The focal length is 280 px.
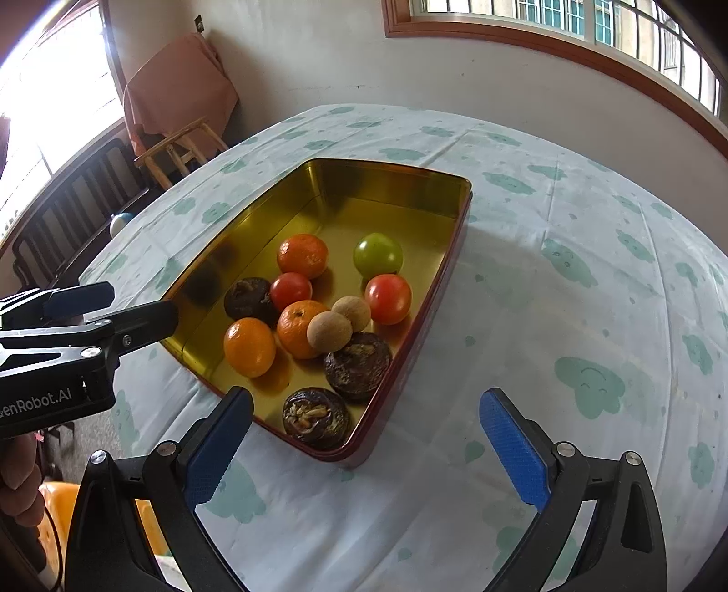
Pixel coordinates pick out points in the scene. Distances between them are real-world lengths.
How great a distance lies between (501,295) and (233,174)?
44.2 centimetres

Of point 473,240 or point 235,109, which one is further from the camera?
point 235,109

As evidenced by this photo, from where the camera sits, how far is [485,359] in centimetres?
17.0

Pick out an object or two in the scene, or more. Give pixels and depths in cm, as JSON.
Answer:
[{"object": "green tomato", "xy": [378, 255], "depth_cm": 19.6}, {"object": "gold tin tray", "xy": [281, 201], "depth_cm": 25.8}, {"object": "wooden stool", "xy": [189, 144], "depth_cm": 88.3}]

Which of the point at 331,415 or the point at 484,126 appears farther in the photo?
the point at 484,126

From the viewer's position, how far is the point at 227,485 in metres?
0.135

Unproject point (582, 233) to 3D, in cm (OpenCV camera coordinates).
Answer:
(23.9, -8.2, 23.2)

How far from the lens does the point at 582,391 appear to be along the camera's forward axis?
0.143m

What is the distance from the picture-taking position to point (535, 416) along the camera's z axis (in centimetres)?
14.2

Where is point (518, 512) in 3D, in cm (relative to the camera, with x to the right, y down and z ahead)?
(8.7, 11.5, 11.0)

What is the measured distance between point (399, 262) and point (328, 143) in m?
0.344

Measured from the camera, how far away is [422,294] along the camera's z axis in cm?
20.7

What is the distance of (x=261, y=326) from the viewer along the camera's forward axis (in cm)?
17.4

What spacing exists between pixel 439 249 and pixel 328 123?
1.516 ft

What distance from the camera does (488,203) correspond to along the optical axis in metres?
0.270

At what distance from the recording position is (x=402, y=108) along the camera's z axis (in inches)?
20.36

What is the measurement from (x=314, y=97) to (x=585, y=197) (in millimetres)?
1473

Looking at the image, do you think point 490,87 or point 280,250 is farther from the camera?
point 490,87
